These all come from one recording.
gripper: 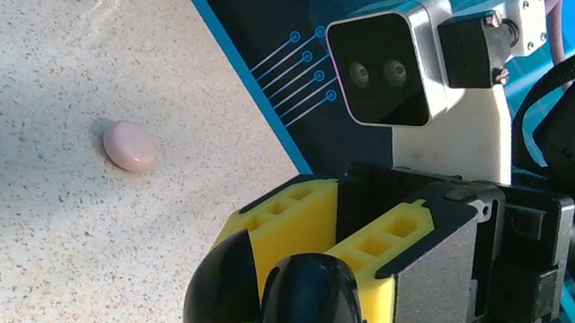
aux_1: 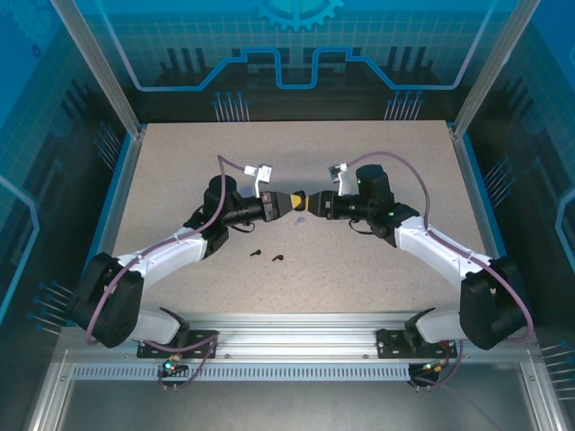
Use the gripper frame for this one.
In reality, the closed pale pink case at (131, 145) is 1.9 inches wide.
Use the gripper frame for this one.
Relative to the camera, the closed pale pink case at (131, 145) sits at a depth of 15.1 inches.
